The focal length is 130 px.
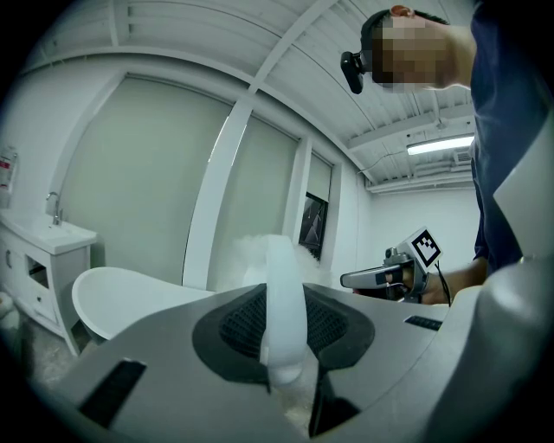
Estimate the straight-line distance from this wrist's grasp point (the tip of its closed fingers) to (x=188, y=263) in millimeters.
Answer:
1113

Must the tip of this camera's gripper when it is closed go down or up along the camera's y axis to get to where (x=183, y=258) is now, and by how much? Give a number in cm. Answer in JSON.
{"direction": "down", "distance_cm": 26.8}

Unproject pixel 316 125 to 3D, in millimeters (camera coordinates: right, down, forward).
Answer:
(509, -1299, 1499)

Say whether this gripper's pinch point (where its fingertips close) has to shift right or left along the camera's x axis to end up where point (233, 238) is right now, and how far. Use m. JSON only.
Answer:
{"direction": "left", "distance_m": 0.458}

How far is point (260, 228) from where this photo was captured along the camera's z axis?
4.632ft

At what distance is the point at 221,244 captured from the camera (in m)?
1.192

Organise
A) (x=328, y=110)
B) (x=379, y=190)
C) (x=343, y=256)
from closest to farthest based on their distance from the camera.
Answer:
1. (x=328, y=110)
2. (x=343, y=256)
3. (x=379, y=190)

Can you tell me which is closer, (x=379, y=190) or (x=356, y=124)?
(x=356, y=124)

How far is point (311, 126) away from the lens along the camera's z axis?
1597mm

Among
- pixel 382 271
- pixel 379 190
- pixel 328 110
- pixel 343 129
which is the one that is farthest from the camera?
pixel 379 190

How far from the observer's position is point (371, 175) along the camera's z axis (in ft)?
7.661

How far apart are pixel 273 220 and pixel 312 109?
1546 mm

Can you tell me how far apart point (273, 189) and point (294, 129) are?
0.903m

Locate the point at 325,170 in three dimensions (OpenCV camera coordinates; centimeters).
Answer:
(77.1, -85.1, 203.0)

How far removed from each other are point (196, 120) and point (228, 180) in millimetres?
730

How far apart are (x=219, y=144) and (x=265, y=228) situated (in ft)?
3.150

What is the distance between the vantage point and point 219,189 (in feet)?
3.441

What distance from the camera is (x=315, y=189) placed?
6.229 feet

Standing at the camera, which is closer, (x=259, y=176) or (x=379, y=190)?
(x=259, y=176)

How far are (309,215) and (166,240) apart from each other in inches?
73.43

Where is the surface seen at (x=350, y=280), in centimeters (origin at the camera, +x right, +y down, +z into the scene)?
(12.0, 9.9, 19.3)

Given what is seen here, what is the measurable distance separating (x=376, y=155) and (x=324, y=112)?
50.73 inches

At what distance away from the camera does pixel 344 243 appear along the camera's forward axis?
6.589 feet

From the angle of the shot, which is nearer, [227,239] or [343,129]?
[227,239]

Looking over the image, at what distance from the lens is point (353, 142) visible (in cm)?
171.5

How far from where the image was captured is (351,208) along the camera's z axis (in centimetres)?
214.6

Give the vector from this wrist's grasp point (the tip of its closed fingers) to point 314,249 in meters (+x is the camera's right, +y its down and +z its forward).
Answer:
(0.576, 0.399, 1.946)
